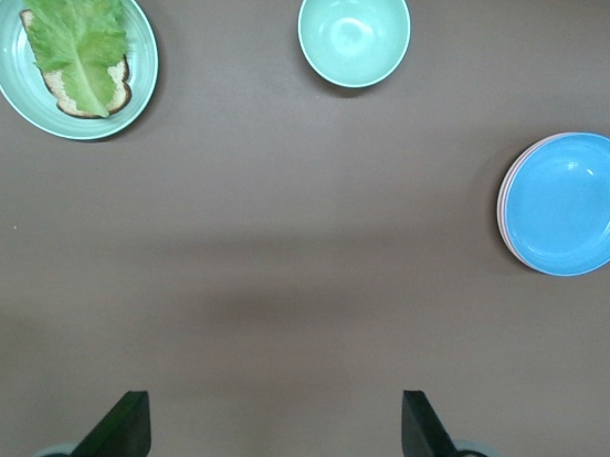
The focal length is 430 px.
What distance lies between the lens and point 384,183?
596 mm

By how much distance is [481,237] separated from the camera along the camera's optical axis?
2.026 ft

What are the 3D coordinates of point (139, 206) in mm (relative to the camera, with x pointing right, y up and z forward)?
(-224, 29, 580)

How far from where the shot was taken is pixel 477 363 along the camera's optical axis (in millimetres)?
651

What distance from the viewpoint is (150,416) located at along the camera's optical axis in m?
0.633

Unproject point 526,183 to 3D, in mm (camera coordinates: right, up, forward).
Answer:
(310, 63, 598)

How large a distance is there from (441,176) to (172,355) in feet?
1.519

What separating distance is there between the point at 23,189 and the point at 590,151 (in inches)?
30.37

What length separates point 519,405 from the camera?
2.191ft

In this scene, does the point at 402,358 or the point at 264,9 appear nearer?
the point at 264,9

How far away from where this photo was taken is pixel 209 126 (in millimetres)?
569

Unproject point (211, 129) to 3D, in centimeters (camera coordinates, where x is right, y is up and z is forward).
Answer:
(-12.4, 13.1, 56.9)

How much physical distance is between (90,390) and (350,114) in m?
0.546

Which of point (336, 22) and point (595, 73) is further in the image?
point (595, 73)

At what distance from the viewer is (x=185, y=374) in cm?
62.5

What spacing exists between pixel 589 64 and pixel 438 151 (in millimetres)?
236

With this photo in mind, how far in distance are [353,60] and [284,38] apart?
9.3 centimetres

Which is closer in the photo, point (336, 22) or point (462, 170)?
point (336, 22)

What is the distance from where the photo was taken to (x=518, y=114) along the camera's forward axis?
0.591 meters

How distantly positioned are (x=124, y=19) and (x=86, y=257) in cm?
31.5

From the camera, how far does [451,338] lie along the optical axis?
64.1 centimetres
